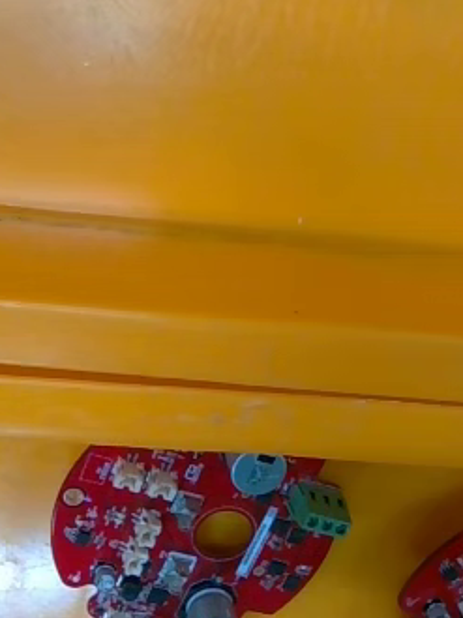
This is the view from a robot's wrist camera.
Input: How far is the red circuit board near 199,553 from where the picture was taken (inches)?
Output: 9.3 in
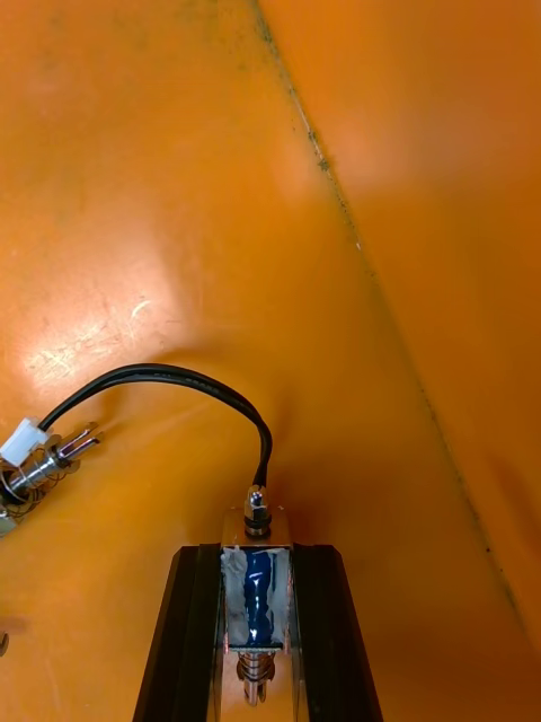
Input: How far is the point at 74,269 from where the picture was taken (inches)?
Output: 4.0 in
